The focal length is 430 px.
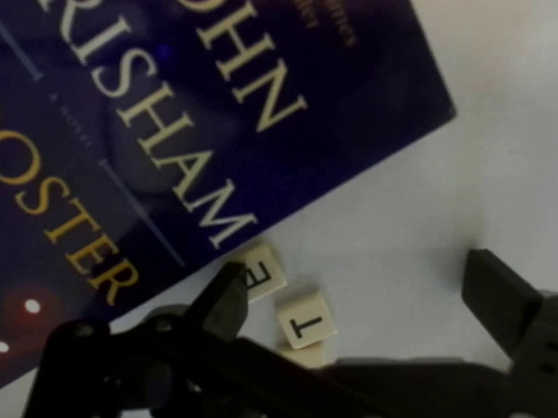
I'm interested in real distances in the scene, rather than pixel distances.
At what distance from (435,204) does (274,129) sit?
0.071 m

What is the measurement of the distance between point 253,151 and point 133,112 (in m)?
0.031

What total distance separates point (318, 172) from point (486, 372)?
6.0 centimetres

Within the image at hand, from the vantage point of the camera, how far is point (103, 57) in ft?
0.331

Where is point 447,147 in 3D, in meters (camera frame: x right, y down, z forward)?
(0.056, -0.021, 0.143)

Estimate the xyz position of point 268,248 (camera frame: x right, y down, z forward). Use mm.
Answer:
(-4, 14, 148)

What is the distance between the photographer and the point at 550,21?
134mm

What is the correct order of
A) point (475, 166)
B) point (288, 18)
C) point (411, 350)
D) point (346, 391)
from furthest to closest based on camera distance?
point (411, 350) → point (475, 166) → point (288, 18) → point (346, 391)

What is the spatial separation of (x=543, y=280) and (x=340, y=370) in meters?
0.116

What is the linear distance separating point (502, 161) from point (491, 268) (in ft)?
0.120

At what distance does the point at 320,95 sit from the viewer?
10.7 centimetres

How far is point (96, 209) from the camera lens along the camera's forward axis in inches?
4.43

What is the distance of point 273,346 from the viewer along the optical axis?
3.57 inches

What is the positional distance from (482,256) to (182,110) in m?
0.111

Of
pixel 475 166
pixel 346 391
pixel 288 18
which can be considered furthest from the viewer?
pixel 475 166

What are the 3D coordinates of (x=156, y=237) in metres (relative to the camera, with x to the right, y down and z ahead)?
(-0.034, 0.008, 0.116)

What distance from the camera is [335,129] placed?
0.110m

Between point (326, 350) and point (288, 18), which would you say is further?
point (326, 350)

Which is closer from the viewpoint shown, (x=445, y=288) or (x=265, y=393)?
(x=265, y=393)

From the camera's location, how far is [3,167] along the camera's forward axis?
0.352ft

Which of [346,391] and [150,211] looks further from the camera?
[150,211]

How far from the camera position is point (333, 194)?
0.145 m

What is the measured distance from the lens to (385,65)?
4.17 inches
